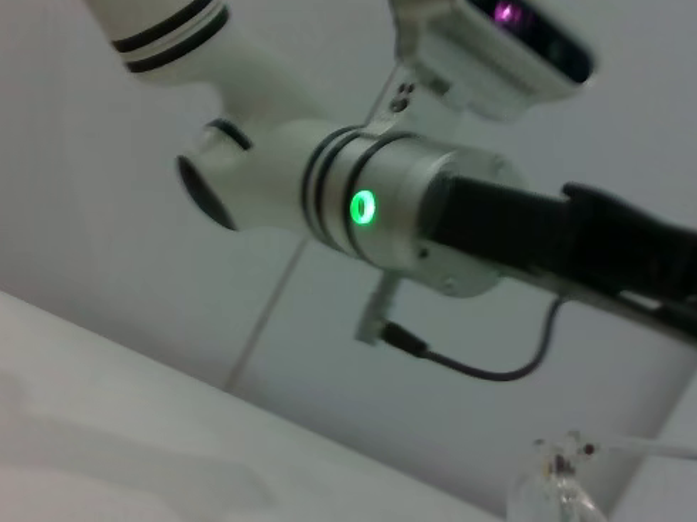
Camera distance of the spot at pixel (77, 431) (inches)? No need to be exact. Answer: Looking through the camera, the spot at pixel (77, 431) is about 22 in away.
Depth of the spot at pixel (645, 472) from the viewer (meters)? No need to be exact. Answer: The depth of the spot at pixel (645, 472) is 0.75 m.
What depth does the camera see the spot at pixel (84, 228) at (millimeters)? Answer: The estimated depth of the spot at pixel (84, 228) from the camera is 681 mm.
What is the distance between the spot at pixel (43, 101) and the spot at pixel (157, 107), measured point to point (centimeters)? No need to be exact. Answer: The direct distance between the spot at pixel (43, 101) and the spot at pixel (157, 107) works out to 8 cm.
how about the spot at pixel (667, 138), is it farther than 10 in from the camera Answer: Yes
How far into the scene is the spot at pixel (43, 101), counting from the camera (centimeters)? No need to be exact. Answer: The camera is separated from the spot at pixel (43, 101) by 65 cm.
